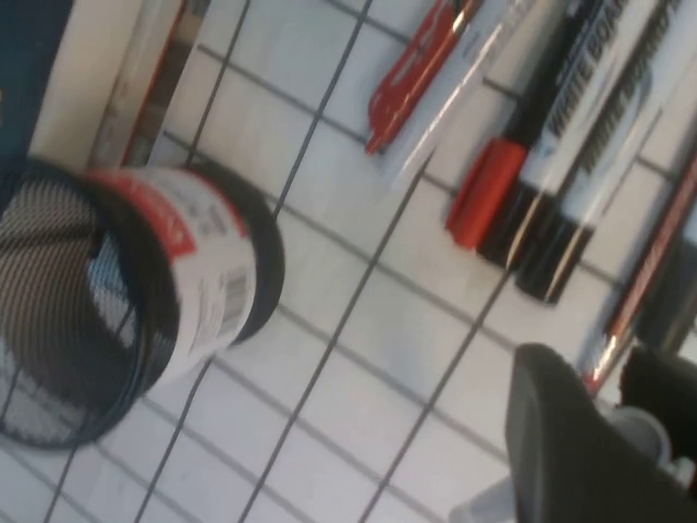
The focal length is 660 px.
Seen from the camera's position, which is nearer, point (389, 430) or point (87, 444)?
point (87, 444)

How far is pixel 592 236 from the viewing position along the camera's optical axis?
240mm

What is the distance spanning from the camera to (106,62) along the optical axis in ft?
0.87

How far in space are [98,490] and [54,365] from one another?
129mm

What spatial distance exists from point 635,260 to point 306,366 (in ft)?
0.46

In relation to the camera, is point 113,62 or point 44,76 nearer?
point 44,76

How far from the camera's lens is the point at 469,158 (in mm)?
252

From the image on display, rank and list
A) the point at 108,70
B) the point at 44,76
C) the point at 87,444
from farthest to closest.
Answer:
the point at 108,70, the point at 44,76, the point at 87,444

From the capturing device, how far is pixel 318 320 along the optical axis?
28.5 centimetres

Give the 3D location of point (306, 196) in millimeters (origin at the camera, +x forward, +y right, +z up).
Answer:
(278, -14, 31)

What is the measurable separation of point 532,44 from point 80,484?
1.001 ft

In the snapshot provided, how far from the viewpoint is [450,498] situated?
0.28 m

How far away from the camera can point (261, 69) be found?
27.7cm

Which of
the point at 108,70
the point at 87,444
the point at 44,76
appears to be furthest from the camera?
the point at 108,70

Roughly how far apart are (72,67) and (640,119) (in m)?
0.20

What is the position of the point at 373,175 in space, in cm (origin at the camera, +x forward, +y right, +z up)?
(26.7, 1.3, 3.8)

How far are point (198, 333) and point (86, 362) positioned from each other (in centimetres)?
5.3

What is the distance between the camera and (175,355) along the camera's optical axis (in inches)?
8.78

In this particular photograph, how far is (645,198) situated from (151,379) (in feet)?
0.59

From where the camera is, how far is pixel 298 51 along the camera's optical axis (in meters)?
0.27

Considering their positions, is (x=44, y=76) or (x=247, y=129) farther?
(x=247, y=129)

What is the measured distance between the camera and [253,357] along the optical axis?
0.30 metres

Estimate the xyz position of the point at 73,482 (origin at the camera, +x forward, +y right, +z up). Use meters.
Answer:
(0.352, -0.141, -0.113)
